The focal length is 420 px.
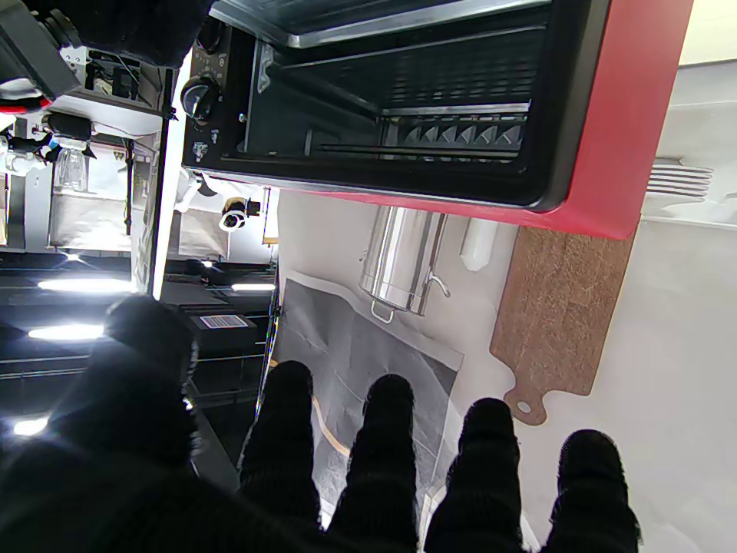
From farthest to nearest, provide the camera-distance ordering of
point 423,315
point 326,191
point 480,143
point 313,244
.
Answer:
point 313,244
point 423,315
point 480,143
point 326,191

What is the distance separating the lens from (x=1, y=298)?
331.0 cm

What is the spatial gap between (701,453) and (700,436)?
1.7 centimetres

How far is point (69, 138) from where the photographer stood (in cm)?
167.9

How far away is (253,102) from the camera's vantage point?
329 millimetres

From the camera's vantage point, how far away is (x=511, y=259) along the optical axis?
0.564 meters

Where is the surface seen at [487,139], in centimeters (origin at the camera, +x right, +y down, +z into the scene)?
(10.3, -11.9, 36.2)

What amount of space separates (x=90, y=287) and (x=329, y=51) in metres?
3.933

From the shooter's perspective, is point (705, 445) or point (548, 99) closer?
point (548, 99)

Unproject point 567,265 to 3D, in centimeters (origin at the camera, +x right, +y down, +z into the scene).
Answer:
(24.5, -1.4, 50.5)

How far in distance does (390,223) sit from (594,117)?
57.9cm

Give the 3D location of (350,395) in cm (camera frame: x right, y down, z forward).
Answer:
(-3.5, 23.5, 83.0)

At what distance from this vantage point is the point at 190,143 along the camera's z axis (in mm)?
345

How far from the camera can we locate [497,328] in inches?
22.59

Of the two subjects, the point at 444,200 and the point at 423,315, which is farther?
the point at 423,315

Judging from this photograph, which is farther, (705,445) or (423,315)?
(423,315)

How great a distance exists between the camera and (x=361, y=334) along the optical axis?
0.804 m

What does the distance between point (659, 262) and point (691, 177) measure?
3.57 inches

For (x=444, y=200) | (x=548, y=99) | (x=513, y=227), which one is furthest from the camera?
(x=513, y=227)

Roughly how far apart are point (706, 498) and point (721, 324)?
0.175 m

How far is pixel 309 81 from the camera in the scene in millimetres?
357

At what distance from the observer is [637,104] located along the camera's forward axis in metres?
0.222

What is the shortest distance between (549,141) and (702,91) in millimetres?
388
